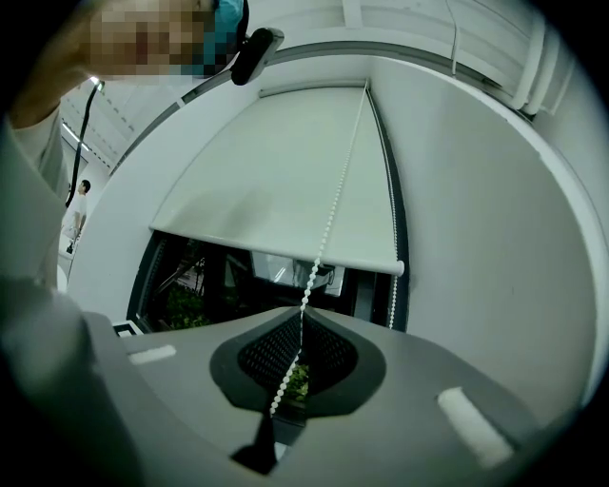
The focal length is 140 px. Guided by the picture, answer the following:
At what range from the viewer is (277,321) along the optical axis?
82mm

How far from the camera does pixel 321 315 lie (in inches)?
3.53

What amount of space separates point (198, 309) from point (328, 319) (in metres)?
1.047

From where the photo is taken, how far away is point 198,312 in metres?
0.719

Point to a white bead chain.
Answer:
(333, 208)

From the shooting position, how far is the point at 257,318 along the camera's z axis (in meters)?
0.081

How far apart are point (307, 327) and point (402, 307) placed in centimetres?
18.1

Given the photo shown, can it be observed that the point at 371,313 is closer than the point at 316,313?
No

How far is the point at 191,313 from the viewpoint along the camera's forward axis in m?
0.670

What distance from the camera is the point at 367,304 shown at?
0.234m

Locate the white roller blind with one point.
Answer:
(286, 182)

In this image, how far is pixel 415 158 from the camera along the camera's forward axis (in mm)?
207

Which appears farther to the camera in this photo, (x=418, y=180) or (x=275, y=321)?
(x=418, y=180)

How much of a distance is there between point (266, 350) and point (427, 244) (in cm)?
22.6

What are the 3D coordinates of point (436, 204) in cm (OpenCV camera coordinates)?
(17.6, -4.7, 15.2)

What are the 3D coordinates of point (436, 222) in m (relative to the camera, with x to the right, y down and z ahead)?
(0.173, -0.024, 0.151)

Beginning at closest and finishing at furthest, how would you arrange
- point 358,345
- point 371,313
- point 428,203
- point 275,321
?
point 358,345 < point 275,321 < point 428,203 < point 371,313

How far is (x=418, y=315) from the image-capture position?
15.7 centimetres
